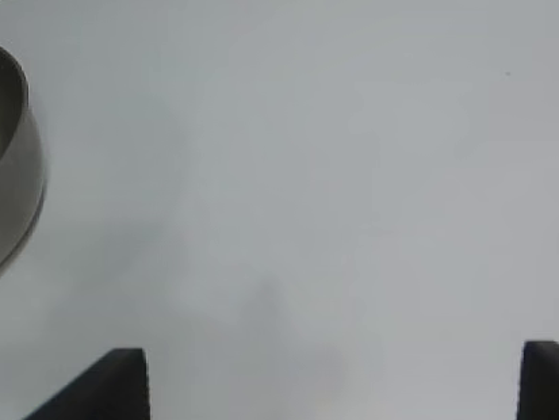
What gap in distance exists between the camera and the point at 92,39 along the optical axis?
1.883 feet

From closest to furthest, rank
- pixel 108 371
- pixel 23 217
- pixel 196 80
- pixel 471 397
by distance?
pixel 108 371, pixel 471 397, pixel 23 217, pixel 196 80

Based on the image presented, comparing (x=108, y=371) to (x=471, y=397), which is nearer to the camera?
(x=108, y=371)

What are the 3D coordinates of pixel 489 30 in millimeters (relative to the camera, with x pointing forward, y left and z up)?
(505, -154, 132)

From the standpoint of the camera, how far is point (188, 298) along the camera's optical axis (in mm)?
393

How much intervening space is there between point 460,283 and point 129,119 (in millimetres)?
264

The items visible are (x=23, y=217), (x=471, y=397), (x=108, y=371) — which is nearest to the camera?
(x=108, y=371)

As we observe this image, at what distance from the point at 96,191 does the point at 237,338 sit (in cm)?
15.2

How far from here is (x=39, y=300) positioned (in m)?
0.41

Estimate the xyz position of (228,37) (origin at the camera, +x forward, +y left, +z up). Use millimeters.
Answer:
(550, 40, 135)

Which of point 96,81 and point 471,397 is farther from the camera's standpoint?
point 96,81

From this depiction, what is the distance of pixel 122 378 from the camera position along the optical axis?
0.355 ft

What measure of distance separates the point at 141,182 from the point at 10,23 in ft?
0.80

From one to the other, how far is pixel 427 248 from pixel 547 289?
68 mm

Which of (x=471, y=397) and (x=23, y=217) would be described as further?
(x=23, y=217)

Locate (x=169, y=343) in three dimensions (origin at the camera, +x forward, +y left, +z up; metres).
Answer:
(0.375, 0.058, -0.071)

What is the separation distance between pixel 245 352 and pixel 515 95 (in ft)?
0.82

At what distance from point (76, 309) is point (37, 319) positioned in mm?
22

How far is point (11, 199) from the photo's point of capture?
0.40m

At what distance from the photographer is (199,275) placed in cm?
40.2

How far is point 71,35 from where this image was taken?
583 millimetres

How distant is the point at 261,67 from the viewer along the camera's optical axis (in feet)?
1.71

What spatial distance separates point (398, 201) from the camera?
0.42m
